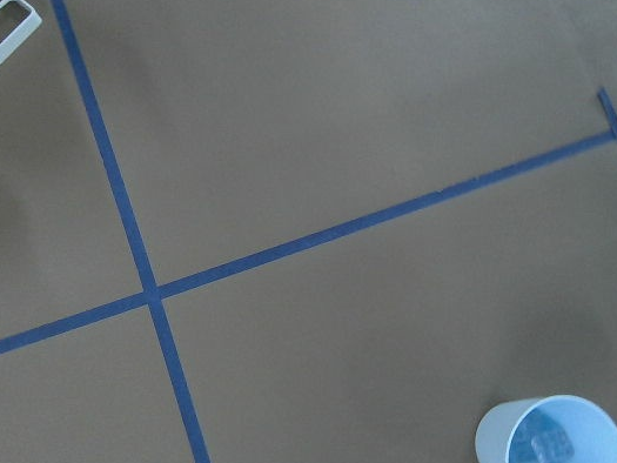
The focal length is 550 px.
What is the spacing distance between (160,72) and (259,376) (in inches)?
9.90

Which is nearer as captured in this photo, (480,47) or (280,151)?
(280,151)

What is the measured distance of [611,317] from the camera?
419 millimetres

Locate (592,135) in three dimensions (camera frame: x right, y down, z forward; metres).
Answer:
(0.239, -0.081, 0.452)

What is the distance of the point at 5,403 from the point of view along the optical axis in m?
0.386

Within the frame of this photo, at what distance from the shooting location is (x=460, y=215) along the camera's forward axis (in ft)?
1.415

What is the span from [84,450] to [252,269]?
0.561 ft

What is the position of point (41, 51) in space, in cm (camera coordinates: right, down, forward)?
(-21.0, -14.2, 44.4)

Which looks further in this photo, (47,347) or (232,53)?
(232,53)

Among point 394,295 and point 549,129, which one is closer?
point 394,295

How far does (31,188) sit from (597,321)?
44.6cm

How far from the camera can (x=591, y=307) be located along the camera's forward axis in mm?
420

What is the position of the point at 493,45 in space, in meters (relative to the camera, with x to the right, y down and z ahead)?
(0.158, -0.159, 0.466)

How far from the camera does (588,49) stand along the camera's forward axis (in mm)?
470

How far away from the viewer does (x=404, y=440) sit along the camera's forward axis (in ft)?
1.287

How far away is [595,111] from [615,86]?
0.031 metres

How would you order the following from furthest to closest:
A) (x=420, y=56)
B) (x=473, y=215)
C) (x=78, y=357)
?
(x=420, y=56) > (x=473, y=215) > (x=78, y=357)

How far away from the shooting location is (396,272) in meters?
0.419

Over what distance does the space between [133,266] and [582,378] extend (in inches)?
13.81

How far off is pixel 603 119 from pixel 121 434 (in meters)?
0.455

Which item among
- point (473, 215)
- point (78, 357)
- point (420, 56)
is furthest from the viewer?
point (420, 56)

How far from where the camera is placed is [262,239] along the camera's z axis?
0.420 metres

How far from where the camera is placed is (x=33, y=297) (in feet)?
1.321
